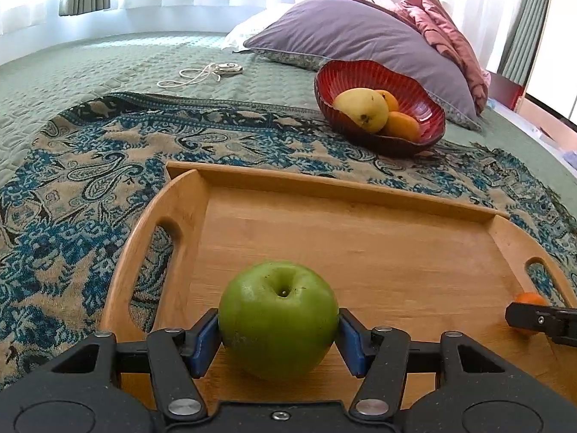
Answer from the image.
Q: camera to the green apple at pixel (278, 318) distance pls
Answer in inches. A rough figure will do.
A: 5in
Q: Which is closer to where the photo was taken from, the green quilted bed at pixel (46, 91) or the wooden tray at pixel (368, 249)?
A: the wooden tray
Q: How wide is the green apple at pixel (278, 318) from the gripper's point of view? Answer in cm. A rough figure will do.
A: 5cm
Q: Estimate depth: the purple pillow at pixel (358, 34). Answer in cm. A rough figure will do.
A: 72cm
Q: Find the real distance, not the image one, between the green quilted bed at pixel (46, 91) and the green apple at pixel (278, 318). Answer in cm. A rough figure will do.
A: 70cm
